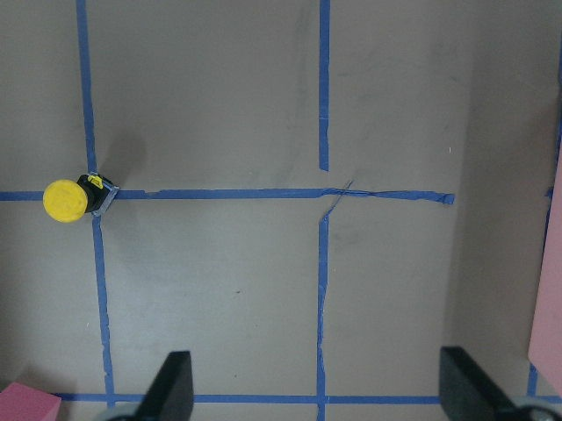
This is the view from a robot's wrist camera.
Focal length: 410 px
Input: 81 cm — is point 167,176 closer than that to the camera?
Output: Yes.
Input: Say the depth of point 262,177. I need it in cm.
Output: 42.1 cm.
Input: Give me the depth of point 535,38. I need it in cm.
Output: 39.2 cm.
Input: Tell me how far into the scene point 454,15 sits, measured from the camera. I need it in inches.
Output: 15.4 in.
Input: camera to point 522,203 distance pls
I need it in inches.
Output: 16.5 in.
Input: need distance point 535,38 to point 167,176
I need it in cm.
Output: 38.9 cm.
